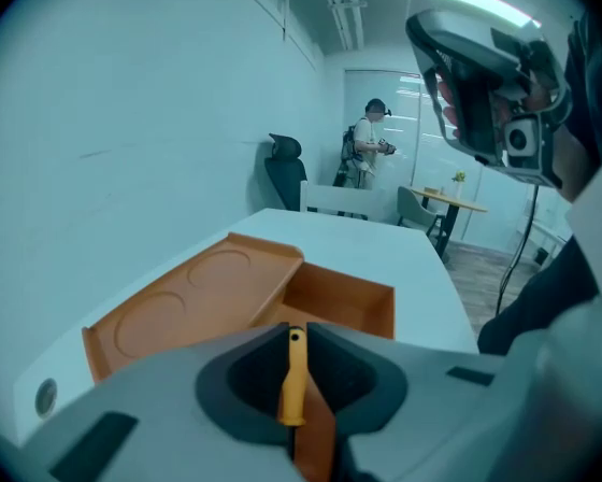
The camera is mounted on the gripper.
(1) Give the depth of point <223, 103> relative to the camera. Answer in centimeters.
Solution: 59.3
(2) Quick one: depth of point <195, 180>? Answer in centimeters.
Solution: 58.1
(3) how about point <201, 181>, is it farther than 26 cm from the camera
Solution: yes
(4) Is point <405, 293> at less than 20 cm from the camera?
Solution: no
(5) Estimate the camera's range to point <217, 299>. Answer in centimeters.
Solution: 14.8
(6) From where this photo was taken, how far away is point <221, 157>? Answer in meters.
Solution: 0.683
